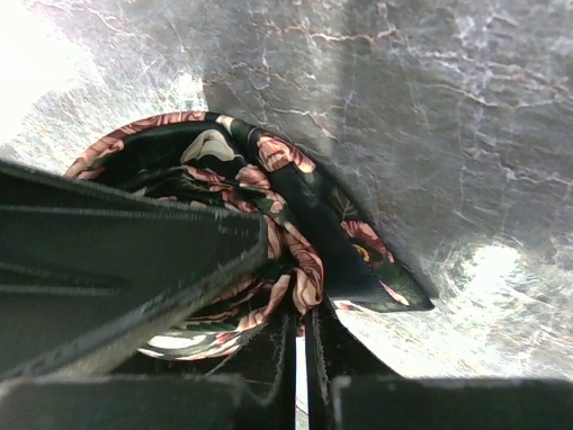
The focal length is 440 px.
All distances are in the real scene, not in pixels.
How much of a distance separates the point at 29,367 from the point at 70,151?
0.172m

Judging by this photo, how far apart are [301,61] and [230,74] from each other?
2.4 centimetres

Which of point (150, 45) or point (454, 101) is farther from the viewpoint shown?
point (150, 45)

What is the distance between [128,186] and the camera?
13.2cm

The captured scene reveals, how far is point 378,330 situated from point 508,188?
8.8 centimetres

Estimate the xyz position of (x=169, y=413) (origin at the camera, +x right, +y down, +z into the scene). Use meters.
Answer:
(-0.009, 0.015, 0.032)

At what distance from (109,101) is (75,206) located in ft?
0.229

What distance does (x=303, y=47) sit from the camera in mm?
91

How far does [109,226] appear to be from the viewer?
105 millimetres

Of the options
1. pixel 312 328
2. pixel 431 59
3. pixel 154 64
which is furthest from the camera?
pixel 154 64

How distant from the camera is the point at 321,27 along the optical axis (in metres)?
0.085

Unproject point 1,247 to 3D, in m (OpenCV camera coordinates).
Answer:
(-0.062, 0.007, 0.098)

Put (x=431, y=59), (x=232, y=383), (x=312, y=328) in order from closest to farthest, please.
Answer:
(x=232, y=383), (x=431, y=59), (x=312, y=328)

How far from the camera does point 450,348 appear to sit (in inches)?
5.31

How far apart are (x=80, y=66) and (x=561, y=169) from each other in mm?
152

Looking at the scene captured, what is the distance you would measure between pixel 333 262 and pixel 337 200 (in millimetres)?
22

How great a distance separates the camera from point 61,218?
105 millimetres

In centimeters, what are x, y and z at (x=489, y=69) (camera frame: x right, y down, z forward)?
(3.3, -2.3, 7.0)

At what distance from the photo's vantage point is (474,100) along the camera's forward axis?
75 millimetres

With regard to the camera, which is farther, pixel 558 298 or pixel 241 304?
pixel 241 304

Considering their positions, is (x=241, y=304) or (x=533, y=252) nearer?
(x=533, y=252)

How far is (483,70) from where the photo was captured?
7.0 cm

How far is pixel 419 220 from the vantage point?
0.341 feet
